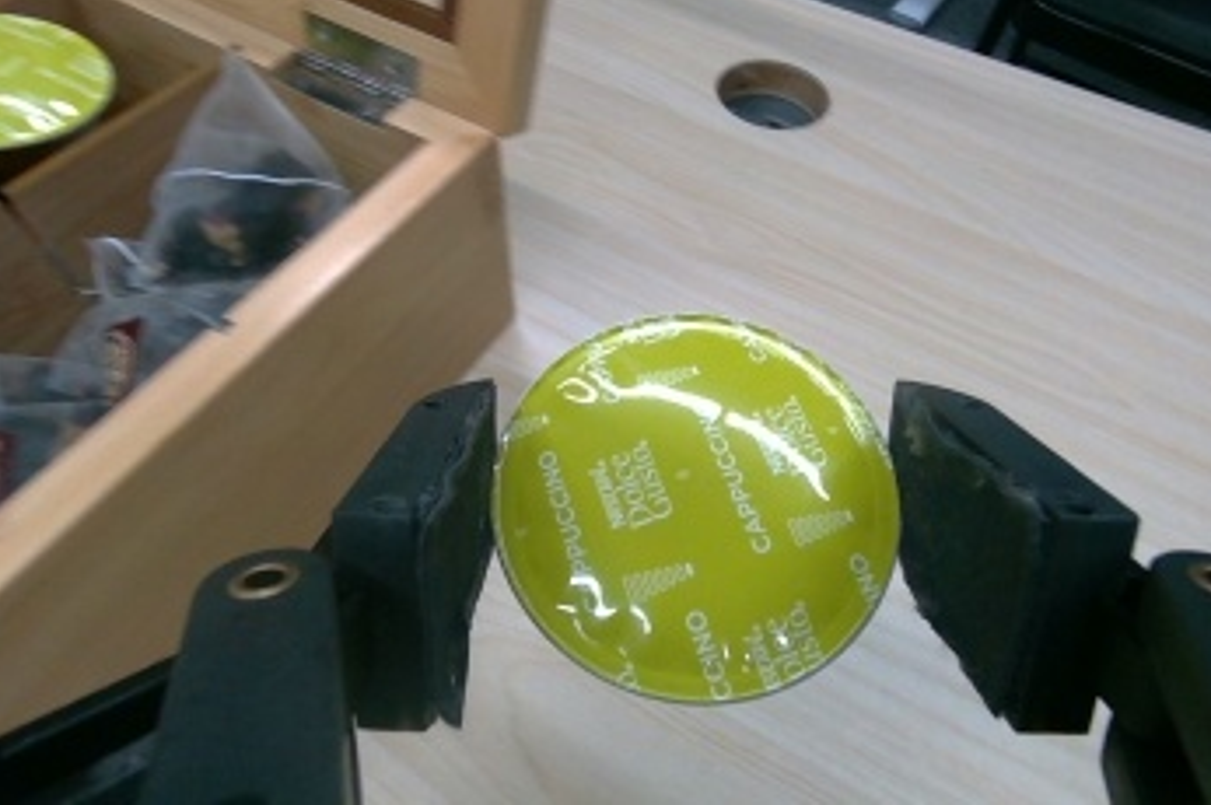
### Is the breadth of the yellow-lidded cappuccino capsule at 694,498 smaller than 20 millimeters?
no

